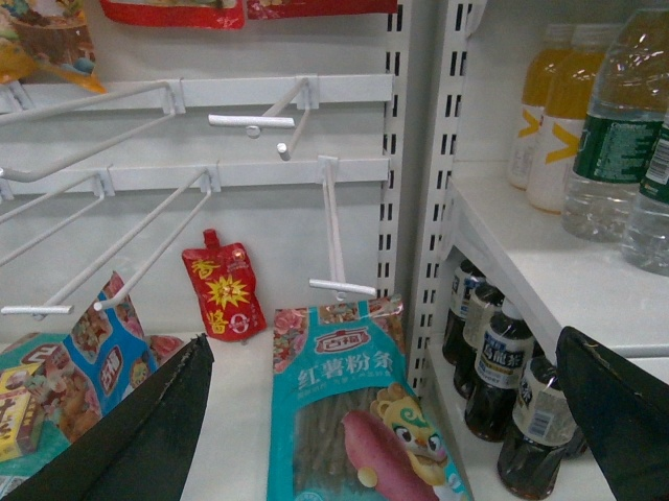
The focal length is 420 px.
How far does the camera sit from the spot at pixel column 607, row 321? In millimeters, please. 300 millimeters
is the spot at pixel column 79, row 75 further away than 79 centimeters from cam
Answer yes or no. no
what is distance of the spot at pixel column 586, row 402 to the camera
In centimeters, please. 8.9 centimeters
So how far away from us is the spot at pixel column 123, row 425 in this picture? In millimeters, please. 71 millimeters
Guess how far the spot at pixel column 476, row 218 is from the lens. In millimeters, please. 463 millimeters
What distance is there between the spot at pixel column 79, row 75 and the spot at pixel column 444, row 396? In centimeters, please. 60.4 centimeters
